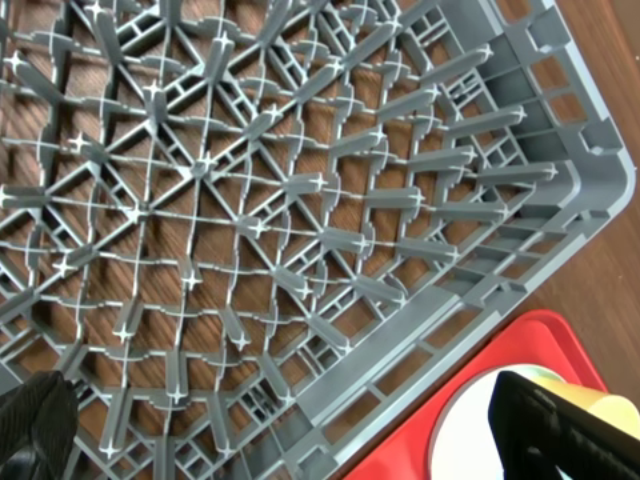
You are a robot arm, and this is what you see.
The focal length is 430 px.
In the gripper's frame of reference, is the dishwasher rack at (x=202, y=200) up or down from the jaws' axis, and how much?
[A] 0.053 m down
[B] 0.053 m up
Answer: A
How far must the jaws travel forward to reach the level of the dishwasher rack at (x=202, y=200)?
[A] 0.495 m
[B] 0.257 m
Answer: B
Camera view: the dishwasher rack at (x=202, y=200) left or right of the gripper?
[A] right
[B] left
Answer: B
